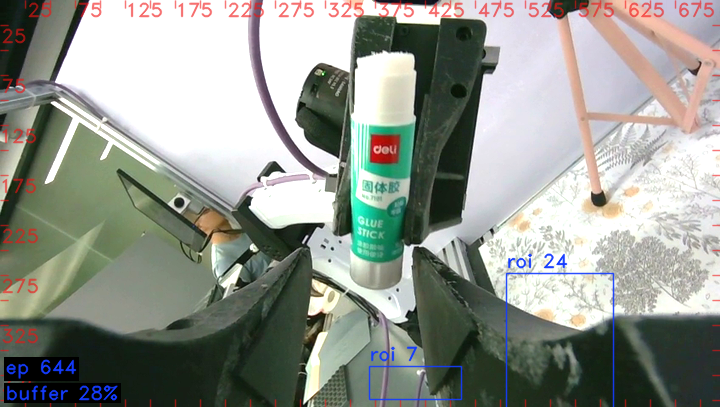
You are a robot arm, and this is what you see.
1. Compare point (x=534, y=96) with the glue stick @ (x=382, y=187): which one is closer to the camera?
glue stick @ (x=382, y=187)
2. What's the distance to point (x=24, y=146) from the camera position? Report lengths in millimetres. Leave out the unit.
2435
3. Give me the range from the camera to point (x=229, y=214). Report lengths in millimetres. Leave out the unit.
872
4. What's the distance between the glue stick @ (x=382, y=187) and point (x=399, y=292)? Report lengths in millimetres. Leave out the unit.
474
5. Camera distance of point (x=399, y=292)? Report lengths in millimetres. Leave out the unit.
564
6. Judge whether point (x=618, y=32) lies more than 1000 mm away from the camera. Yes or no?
no
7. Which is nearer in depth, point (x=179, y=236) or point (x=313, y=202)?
point (x=313, y=202)
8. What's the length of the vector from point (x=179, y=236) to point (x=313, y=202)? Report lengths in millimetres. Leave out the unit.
620
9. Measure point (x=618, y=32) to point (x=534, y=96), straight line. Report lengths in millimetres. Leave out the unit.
274
